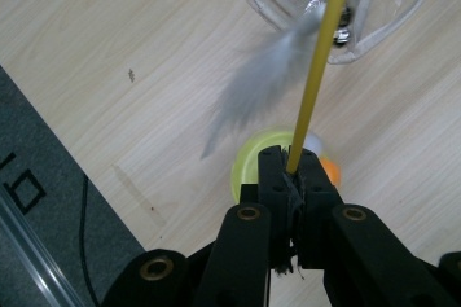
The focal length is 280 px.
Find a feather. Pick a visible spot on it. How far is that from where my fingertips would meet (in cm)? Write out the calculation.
Where the fingertips would meet: pixel (285, 171), depth ≈ 11.2 cm
Feather: pixel (275, 69), depth ≈ 30.3 cm
Ahead = object depth - fingertip depth = 30.3 - 11.2 = 19.1 cm
Right of the fingertips ≈ 0.7 cm
Down from the fingertips ≈ -9.9 cm
Distance = sqrt(ahead^2 + right^2 + down^2) = sqrt(19.1^2 + 0.7^2 + (-9.9)^2) = 21.5 cm
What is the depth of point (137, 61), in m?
0.318
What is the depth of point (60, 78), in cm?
32.6
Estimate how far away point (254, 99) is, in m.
0.302
